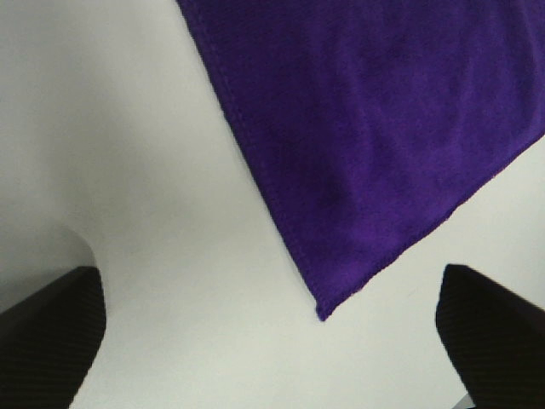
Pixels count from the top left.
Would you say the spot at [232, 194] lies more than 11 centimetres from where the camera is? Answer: Yes.
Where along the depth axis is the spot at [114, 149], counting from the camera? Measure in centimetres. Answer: 12.1 centimetres.
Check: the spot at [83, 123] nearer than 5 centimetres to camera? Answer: No.
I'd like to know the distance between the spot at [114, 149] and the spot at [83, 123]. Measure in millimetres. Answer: 11 millimetres.
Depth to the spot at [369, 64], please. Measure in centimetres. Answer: 16.6 centimetres.
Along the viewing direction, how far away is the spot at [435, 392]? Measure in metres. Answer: 0.230 metres.
